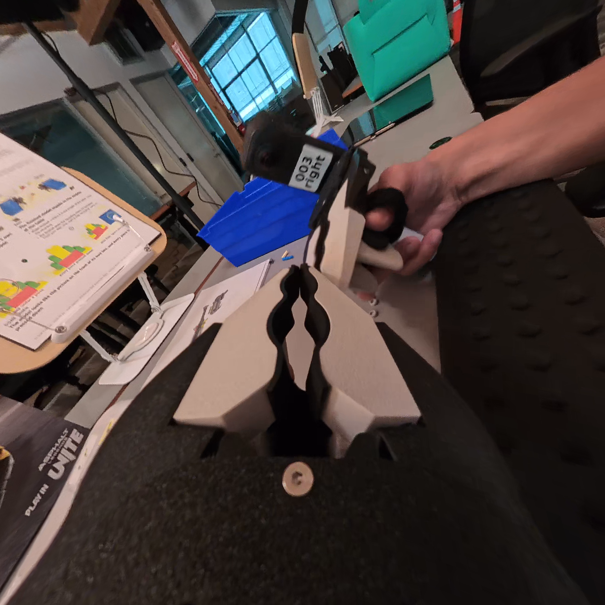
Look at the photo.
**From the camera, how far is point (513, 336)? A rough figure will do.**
0.15 metres.

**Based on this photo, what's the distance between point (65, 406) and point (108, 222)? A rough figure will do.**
2.98 metres.

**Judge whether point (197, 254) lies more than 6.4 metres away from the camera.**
No.

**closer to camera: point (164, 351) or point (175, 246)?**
Point (164, 351).

